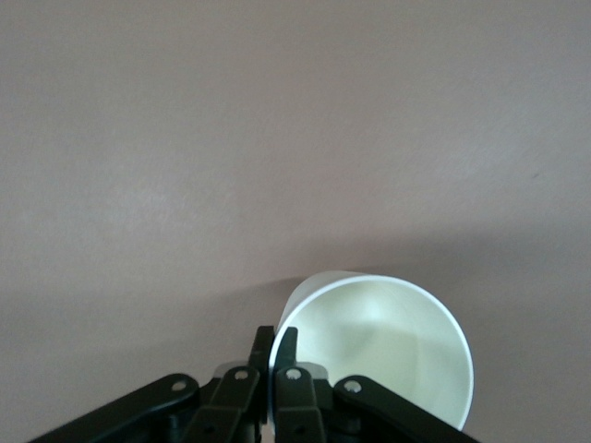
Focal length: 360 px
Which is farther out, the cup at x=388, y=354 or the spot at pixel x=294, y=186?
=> The spot at pixel x=294, y=186.
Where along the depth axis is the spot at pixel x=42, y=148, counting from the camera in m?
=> 0.233 m.
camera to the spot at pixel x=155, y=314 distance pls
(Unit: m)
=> 0.232 m.
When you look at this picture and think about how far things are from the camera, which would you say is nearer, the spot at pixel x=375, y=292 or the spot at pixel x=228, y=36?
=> The spot at pixel x=375, y=292.
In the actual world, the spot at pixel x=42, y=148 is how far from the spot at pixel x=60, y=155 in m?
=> 0.012 m.
